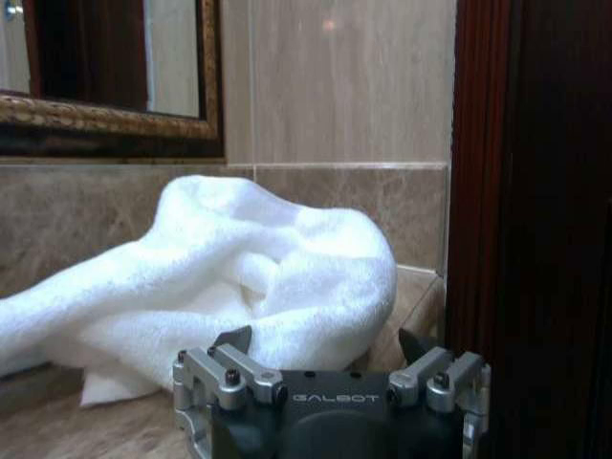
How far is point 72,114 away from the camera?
337 mm

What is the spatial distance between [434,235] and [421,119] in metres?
0.118

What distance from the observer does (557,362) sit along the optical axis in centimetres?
41.4

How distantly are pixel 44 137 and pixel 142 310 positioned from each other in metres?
0.247

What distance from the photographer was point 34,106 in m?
0.313

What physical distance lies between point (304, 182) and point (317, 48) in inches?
6.29

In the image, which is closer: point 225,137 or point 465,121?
point 465,121

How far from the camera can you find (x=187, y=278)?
0.201m

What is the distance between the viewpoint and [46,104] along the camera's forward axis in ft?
1.051

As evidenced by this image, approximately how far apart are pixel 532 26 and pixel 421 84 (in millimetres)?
129

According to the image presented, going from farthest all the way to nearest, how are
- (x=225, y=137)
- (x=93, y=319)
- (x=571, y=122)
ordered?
(x=225, y=137) > (x=571, y=122) > (x=93, y=319)

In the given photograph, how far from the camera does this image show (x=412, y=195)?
41.6 centimetres

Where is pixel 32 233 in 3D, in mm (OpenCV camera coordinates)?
(-272, 1, 301)

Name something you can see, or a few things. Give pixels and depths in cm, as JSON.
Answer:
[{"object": "towel", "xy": [240, 277], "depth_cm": 21.7}]

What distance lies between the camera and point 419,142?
417mm

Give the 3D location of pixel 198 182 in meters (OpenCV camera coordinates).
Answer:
(-0.096, -0.032, 0.264)

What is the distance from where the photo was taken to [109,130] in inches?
14.49

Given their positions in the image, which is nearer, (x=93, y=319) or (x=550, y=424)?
(x=93, y=319)
